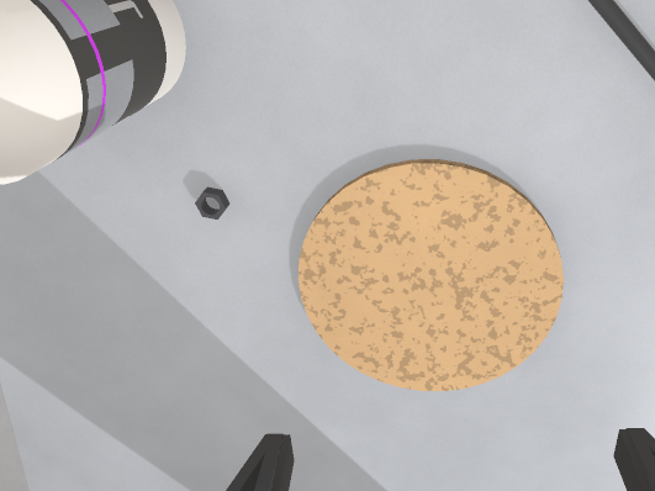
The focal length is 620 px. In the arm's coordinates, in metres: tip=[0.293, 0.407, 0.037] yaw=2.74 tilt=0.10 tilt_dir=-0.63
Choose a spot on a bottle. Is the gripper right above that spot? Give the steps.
Bottle: pixel (79, 61)
Going straight down, the gripper lands at: (457, 261)
Error right in the picture: about -0.087 m
Error up in the picture: about 0.079 m
Picture right, in the arm's axes = (cos(yaw), sin(yaw)) = (cos(2.74), sin(2.74)) = (-0.920, 0.391)
Picture up, in the arm's axes = (-sin(yaw), cos(yaw)) = (-0.391, -0.920)
Move = error right * picture right + error up * picture up = -0.087 * (-0.920, 0.391) + 0.079 * (-0.391, -0.920) = (0.049, -0.107) m
New position = tip + move = (0.293, 0.407) + (0.049, -0.107) = (0.342, 0.300) m
Length of the move = sqrt(0.049^2 + (-0.107)^2) = 0.118 m
Lined up (within 0.02 m)? 0.118 >= 0.02, so no
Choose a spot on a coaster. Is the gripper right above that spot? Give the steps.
Coaster: pixel (431, 275)
Going straight down, the gripper lands at: (457, 261)
Error right in the picture: about -0.009 m
Error up in the picture: about -0.006 m
Picture right, in the arm's axes = (cos(yaw), sin(yaw)) = (cos(2.74), sin(2.74)) = (-0.920, 0.391)
Picture up, in the arm's axes = (-sin(yaw), cos(yaw)) = (-0.391, -0.920)
Move = error right * picture right + error up * picture up = -0.009 * (-0.920, 0.391) + (-0.006) * (-0.391, -0.920) = (0.011, 0.002) m
New position = tip + move = (0.293, 0.407) + (0.011, 0.002) = (0.304, 0.409) m
Length of the move = sqrt(0.011^2 + 0.002^2) = 0.011 m
Lined up (within 0.02 m)? 0.011 < 0.02, so yes
